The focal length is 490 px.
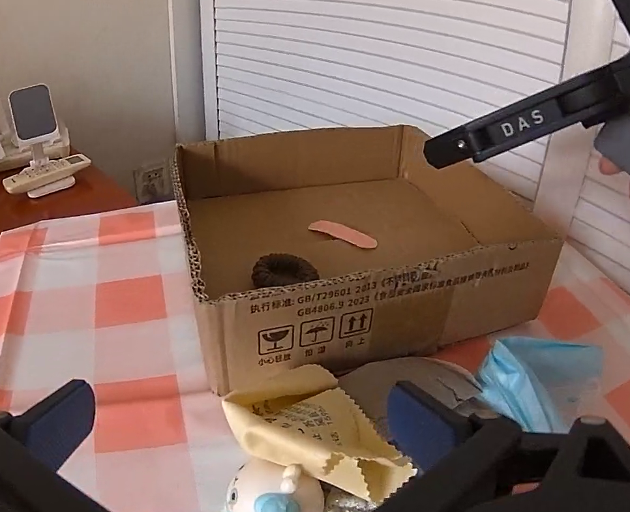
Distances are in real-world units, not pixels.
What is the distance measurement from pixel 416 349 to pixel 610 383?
158 mm

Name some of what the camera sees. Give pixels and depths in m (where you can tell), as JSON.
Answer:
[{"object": "pink strip", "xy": [342, 233], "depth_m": 0.418}, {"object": "yellow cloth", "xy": [306, 430]}, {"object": "light blue pack", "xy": [535, 375]}, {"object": "open cardboard box", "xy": [378, 310], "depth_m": 0.285}, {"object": "dark scrunchie", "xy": [284, 271], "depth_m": 0.351}]

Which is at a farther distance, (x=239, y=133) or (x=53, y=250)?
(x=239, y=133)

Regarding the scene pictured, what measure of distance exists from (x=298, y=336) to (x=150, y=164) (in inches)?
35.11

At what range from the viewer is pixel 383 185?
1.714ft

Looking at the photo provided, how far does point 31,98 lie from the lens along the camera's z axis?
59.3 centimetres

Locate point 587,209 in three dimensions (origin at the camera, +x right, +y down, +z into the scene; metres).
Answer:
(0.310, -0.054, 0.485)

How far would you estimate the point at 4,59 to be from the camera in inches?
27.79

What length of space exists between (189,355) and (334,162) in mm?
273

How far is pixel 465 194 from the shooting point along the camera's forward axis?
429 millimetres

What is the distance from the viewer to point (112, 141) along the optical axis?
0.954 m

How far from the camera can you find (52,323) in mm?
325

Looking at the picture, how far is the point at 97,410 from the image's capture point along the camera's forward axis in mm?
265

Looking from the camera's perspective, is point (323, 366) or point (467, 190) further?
point (467, 190)

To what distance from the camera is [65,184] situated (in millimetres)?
640

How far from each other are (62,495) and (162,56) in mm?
1036

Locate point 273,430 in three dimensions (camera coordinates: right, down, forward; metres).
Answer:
(-0.015, 0.069, 0.184)

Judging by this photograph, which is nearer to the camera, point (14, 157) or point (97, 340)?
point (97, 340)
